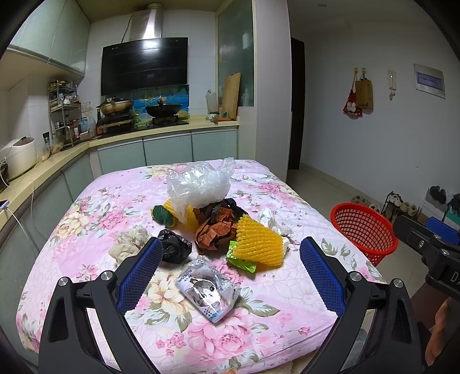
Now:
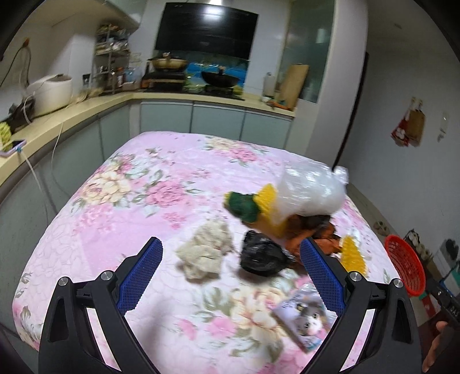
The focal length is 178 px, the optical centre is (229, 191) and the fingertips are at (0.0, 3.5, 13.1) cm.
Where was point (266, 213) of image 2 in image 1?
[174, 214]
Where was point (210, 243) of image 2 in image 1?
[128, 242]
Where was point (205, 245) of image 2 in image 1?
[124, 243]
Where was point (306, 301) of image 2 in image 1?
[198, 275]
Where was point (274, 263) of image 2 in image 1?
[172, 248]
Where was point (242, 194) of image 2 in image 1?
[161, 206]
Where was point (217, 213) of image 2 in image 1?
[147, 224]
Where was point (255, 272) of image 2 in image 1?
[167, 261]
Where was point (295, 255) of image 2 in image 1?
[199, 242]
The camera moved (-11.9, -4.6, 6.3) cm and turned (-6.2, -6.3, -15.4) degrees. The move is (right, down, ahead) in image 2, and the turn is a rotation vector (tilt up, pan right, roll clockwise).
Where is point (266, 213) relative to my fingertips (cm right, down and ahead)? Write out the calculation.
In image 1: (174, 214)
Lens distortion: small
Without the rotation = (174, 214) rotated by (6.2, 6.3, 15.4) degrees = (193, 182)
Shift in x = 193 − 266 = -73 px
Pixels from centre = 193 − 229 = -36 px
Depth = (focal length × move right − pixels from centre × move ahead) ÷ shift = (178 × (-11.9) − (-36) × 6.3) ÷ (-73) = (-2118.2 − (-226.8)) ÷ (-73) = -1891.4 ÷ (-73) = 25.9 cm
Right of the camera ≈ 5.5 cm
Down from the camera ≈ 3.4 cm
From the fingertips = (right, down, depth) − fingertips = (5.5, 3.4, 25.9) − (0.0, 3.5, 13.1) = (5.5, -0.1, 12.8) cm
If I closed now, would that point be between the fingertips? no
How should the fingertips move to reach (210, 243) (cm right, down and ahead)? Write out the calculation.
In image 1: (128, 242)
Lens distortion: too large to triangulate
Depth ≈ 19.0 cm
Right of the camera ≈ -2.1 cm
Down from the camera ≈ 5.8 cm
From the fingertips = (right, down, depth) − fingertips = (-2.1, 5.8, 19.0) − (0.0, 3.5, 13.1) = (-2.1, 2.3, 5.9) cm
If I closed now, would that point be between the fingertips? no
